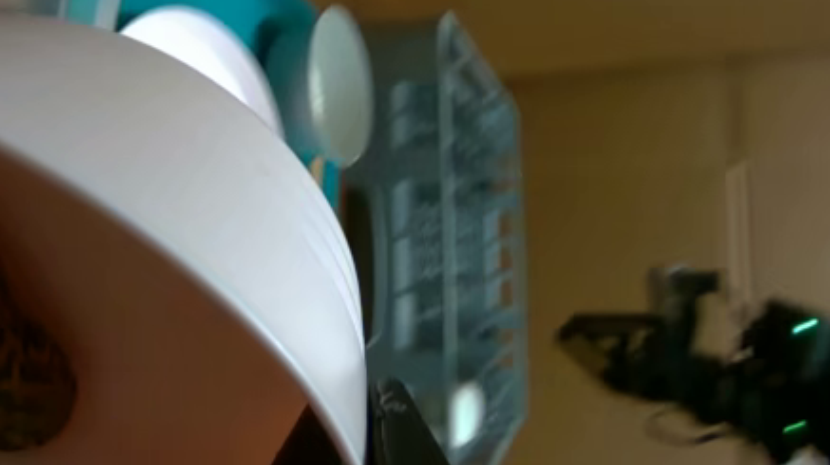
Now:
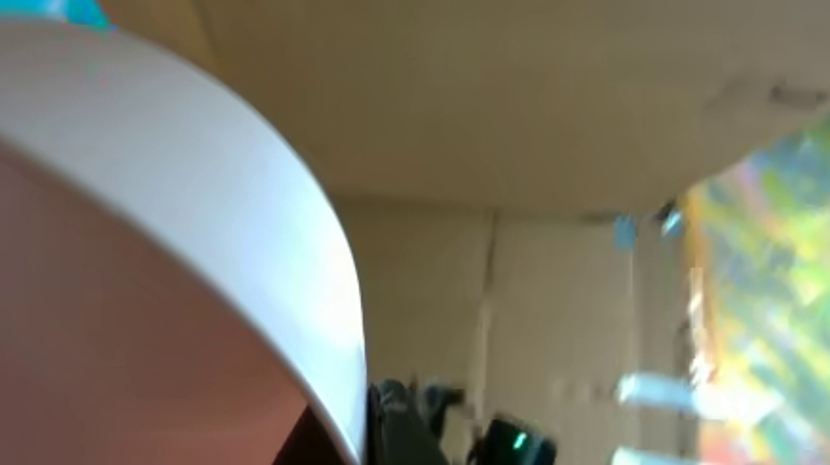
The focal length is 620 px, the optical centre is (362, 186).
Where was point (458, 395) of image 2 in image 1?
[712, 280]
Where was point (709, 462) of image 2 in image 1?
out of view
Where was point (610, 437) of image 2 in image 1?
out of view
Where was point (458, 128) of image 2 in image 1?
out of view
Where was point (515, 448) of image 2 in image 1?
[794, 337]
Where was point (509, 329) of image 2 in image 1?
[770, 193]
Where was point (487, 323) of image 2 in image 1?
[738, 190]
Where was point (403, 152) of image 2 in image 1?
[606, 10]
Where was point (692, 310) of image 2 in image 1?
out of view
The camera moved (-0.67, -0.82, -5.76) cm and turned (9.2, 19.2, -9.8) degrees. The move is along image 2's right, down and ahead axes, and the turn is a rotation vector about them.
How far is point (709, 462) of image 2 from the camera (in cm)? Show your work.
Same point in image 1: out of view, so can't triangulate
Depth by eye ≈ 115.9 cm
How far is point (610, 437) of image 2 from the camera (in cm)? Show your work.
Same point in image 1: out of view, so can't triangulate
Depth by eye ≈ 111.7 cm
